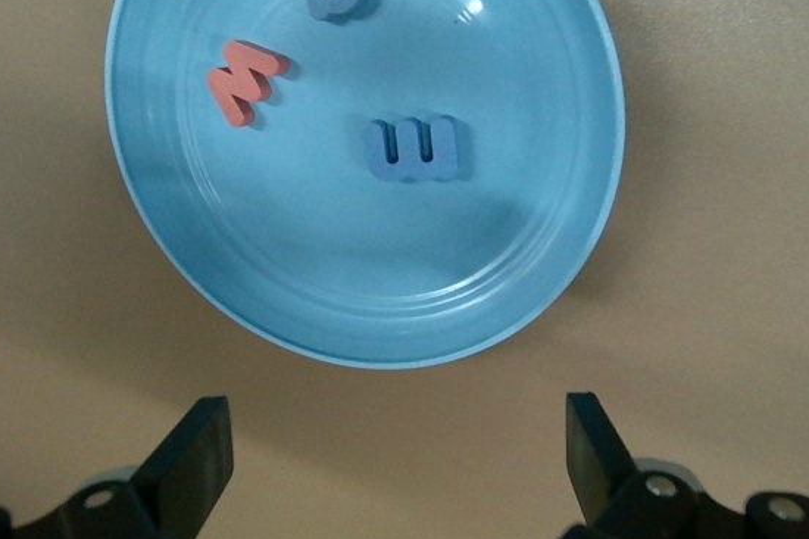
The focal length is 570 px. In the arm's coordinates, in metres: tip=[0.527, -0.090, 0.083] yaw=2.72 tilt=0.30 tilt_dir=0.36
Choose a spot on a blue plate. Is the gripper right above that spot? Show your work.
Blue plate: at (356, 268)
Spot straight below the gripper: (448, 279)
Error right in the image: about -0.041 m
Error up in the image: about 0.000 m
Image right, in the arm's axes = (cos(yaw), sin(yaw)) = (cos(2.72), sin(2.72)) = (-0.912, 0.409)
Image up, in the arm's axes = (-sin(yaw), cos(yaw)) = (-0.409, -0.912)
Move = error right * image right + error up * image up = -0.041 * (-0.912, 0.409) + 0.000 * (-0.409, -0.912) = (0.037, -0.017) m
Target = tip + move = (0.527, -0.090) + (0.037, -0.017) = (0.564, -0.107) m
Distance to move = sqrt(0.037^2 + (-0.017)^2) = 0.041 m
Lined up (within 0.02 m)? 0.041 >= 0.02, so no
